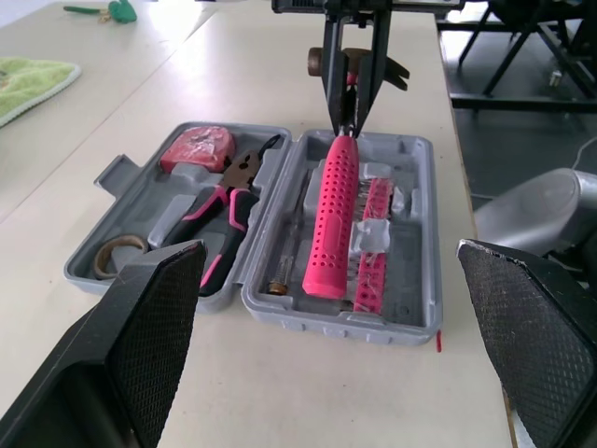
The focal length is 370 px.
true width of the pink handle at column 324, row 280 - 2.1 cm
nearer to lens (the pink handle at column 324, row 280 / the tool case) - the pink handle
